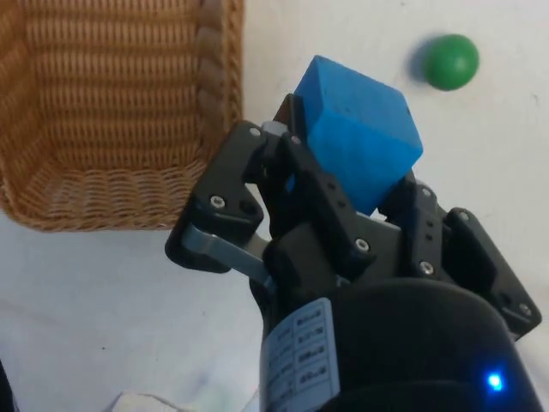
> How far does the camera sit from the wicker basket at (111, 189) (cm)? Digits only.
45.4
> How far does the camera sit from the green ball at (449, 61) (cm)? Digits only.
40.0
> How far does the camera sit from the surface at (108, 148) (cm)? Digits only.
44.8
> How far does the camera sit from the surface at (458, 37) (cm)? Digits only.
40.4
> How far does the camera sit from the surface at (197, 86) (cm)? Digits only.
42.0
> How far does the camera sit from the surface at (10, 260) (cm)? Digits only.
53.4
